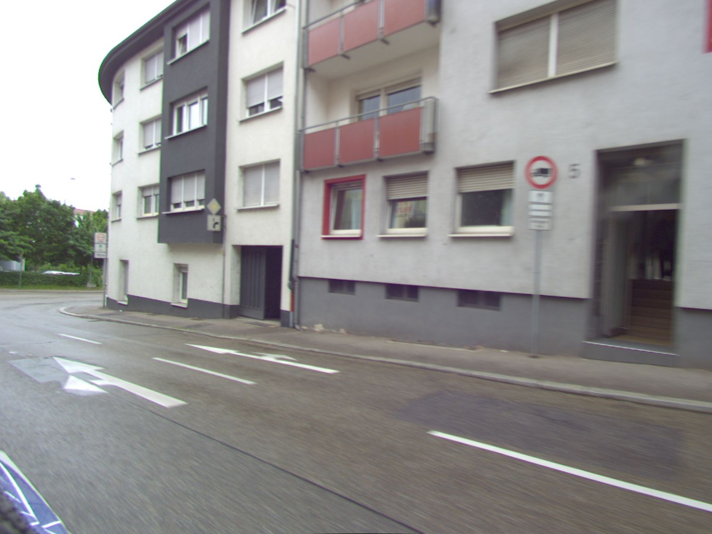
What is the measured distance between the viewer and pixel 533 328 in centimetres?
809

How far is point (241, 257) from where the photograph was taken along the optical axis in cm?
1508

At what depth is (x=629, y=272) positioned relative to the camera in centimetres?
868

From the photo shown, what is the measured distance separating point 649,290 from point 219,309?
41.0ft

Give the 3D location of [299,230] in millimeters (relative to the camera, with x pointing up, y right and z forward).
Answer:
(1003, -1571, 12481)

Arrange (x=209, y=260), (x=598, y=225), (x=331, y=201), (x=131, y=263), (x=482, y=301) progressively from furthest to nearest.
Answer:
1. (x=131, y=263)
2. (x=209, y=260)
3. (x=331, y=201)
4. (x=482, y=301)
5. (x=598, y=225)

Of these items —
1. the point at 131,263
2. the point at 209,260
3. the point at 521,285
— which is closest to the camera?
the point at 521,285

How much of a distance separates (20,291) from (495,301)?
170 ft

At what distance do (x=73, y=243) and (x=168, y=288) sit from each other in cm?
4092

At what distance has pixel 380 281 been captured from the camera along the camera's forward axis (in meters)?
10.5

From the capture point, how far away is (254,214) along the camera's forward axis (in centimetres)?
1395

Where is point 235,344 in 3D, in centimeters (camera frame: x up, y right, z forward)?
(-192, -307, 1143)

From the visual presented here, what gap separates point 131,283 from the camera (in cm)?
2038

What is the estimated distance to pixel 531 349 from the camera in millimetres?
8104

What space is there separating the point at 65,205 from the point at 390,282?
171ft

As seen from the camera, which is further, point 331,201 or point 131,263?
point 131,263

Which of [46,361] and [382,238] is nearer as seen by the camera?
[46,361]

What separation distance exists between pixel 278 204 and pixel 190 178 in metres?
5.07

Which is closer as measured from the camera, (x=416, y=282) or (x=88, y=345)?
(x=416, y=282)

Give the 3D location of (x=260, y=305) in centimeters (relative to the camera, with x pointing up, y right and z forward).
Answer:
(-121, -305, 1425)

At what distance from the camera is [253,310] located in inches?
573

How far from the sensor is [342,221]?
13991 mm

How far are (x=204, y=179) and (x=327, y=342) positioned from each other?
8.12 m
